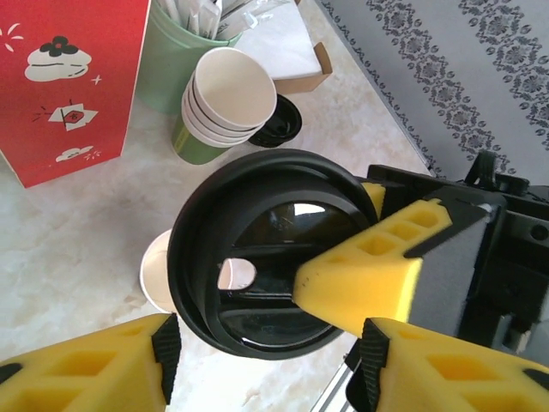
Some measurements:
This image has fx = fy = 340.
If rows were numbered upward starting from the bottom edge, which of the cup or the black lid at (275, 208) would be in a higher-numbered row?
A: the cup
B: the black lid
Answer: A: the cup
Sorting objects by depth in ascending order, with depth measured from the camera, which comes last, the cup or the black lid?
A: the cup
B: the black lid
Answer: A: the cup
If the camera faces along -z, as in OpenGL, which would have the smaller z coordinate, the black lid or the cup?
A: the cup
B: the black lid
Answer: A: the cup
